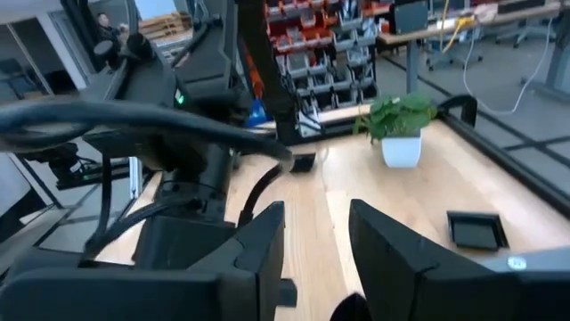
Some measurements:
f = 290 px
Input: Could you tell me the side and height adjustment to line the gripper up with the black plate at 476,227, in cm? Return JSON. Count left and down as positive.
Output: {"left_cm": -24.6, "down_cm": 16.4}
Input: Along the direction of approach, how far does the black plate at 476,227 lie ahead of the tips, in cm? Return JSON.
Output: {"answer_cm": 23.7}
